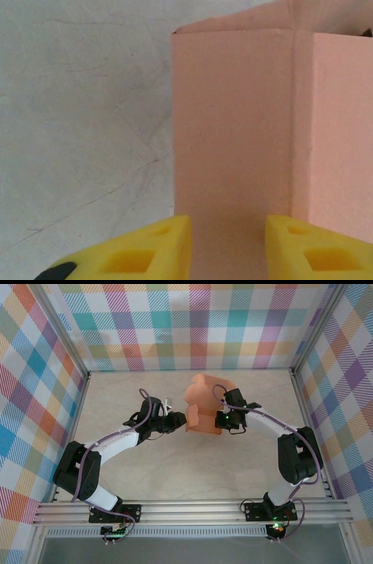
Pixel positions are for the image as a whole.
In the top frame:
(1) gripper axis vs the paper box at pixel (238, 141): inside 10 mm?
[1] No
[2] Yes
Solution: 1
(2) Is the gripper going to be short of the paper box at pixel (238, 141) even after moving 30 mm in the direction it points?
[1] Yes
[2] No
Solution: 2
